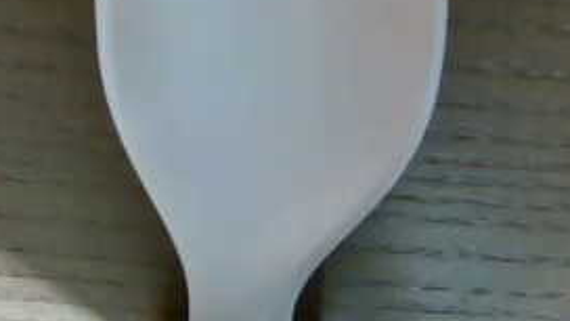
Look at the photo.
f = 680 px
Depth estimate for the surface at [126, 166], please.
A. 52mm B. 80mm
B
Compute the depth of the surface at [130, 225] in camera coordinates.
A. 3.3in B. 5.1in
A
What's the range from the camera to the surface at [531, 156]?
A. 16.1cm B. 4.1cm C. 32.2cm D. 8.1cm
D
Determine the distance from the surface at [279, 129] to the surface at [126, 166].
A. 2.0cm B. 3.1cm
A
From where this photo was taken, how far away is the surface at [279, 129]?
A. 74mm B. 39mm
A
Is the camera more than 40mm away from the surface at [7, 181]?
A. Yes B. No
A
